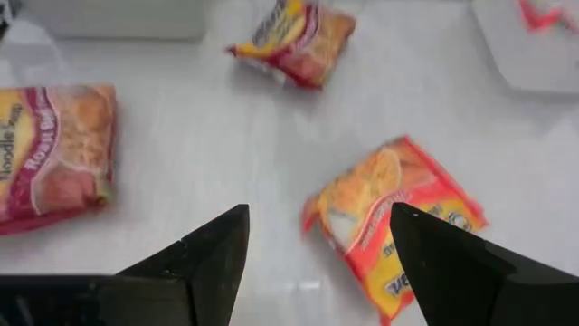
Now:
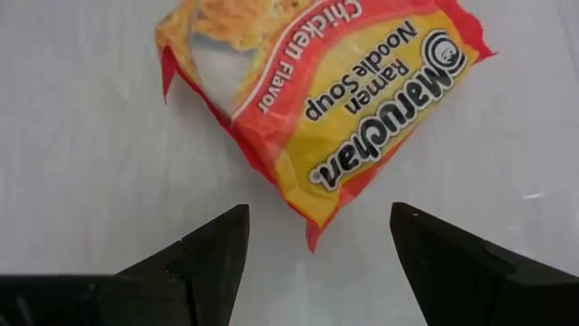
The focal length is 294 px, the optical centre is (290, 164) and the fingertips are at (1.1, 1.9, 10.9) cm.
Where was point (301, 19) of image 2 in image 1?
[381, 200]
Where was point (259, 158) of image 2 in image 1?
[358, 274]
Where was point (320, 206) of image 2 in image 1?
[391, 305]
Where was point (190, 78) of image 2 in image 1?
[328, 229]
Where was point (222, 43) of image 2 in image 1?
[343, 212]
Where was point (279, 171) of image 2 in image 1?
[369, 282]
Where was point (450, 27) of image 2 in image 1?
[463, 207]
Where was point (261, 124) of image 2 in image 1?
[361, 255]
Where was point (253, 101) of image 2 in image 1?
[358, 243]
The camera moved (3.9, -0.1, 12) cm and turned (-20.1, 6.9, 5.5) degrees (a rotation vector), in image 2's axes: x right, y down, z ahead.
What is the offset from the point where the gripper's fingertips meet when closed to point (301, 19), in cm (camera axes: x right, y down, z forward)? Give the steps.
Match in image 1: (381, 200)
Lens distortion: small
Corrected for the turn = (381, 200) rotated by (20.1, -6.9, -5.5) degrees = (343, 89)
Parallax in y = 89 − 19 = 70 px
Pixels from centre = 89 − 164 = -75 px
Depth = (focal length × move down − pixels from centre × move ahead) ÷ parallax = (294 × (-0.1) − (-75) × 12) ÷ 70 = (-29.4 − (-900)) ÷ 70 = 870.6 ÷ 70 = 12.4 cm
Right of the camera = (x − centre x) × depth ÷ focal length = (301 − 290) × 12.4 ÷ 294 = 0.5 cm
Down from the camera = (y − centre y) × depth ÷ focal length = (19 − 164) × 12.4 ÷ 294 = -6.1 cm
From the fingertips = (right, down, depth) − fingertips = (0.5, -6.1, 12.4) − (1.1, 1.9, 10.9) = (-0.6, -8.0, 1.5) cm
Would the fingertips close on that exact spot? no
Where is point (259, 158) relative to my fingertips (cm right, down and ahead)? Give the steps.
Match in image 1: (358, 274)
Lens distortion: small
Corrected for the turn = (358, 274) rotated by (20.1, -6.9, -5.5) degrees = (323, 160)
Parallax in x = 323 − 259 = 64 px
Pixels from centre = 323 − 290 = 33 px
Depth = (focal length × move right − pixels from centre × move ahead) ÷ parallax = (294 × 3.9 − 33 × 12) ÷ 64 = (1146.6 − 396) ÷ 64 = 750.6 ÷ 64 = 11.7 cm
Right of the camera = (x − centre x) × depth ÷ focal length = (259 − 290) × 11.7 ÷ 294 = -1.2 cm
Down from the camera = (y − centre y) × depth ÷ focal length = (158 − 164) × 11.7 ÷ 294 = -0.2 cm
From the fingertips = (right, down, depth) − fingertips = (-1.2, -0.2, 11.7) − (1.1, 1.9, 10.9) = (-2.3, -2.1, 0.8) cm
Would the fingertips close on that exact spot? no
